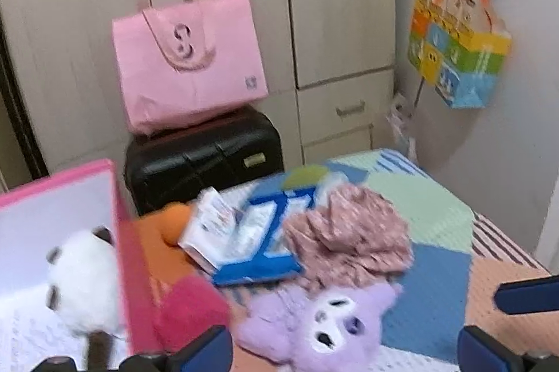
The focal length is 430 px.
### Using screen coordinates where y increases downward, is the dy needed to move a cursor from the white plush @ x=82, y=264 to the purple plush @ x=327, y=337 negative or positive?
Positive

### Packing a shelf left to right in the order shown in the photo, does the purple plush @ x=327, y=337 go in after or before the white plush @ x=82, y=264?
After

### From the camera's view, which of the two is not the leftmost: the white plush @ x=82, y=264 or the purple plush @ x=327, y=337?
The purple plush

